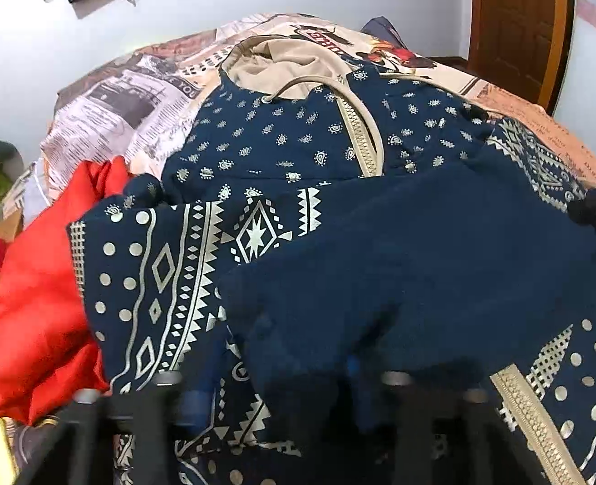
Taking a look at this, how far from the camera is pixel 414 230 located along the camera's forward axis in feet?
0.469

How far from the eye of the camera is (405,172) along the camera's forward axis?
0.593ft

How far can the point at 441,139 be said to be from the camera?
0.193 m

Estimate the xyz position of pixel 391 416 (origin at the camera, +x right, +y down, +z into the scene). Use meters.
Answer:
(0.026, 0.045, 0.060)

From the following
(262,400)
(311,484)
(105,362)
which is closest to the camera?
(311,484)

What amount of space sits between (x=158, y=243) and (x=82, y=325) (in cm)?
8.8

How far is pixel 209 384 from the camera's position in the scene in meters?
0.073

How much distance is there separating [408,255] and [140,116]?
458 mm

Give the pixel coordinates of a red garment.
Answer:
[38,290]

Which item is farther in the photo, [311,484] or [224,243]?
[224,243]

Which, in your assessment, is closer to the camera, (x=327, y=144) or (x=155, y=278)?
(x=155, y=278)

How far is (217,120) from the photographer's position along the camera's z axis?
0.238m

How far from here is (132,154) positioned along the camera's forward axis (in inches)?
14.87

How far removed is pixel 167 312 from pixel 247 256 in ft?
0.194

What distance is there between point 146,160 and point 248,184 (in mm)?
211

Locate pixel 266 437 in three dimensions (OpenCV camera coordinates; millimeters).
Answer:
(-12, 80, 95)

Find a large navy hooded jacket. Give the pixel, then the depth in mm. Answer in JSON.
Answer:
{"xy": [324, 153], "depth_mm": 189}

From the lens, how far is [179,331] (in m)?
0.144

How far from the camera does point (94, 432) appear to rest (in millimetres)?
44

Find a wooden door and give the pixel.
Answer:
(519, 22)
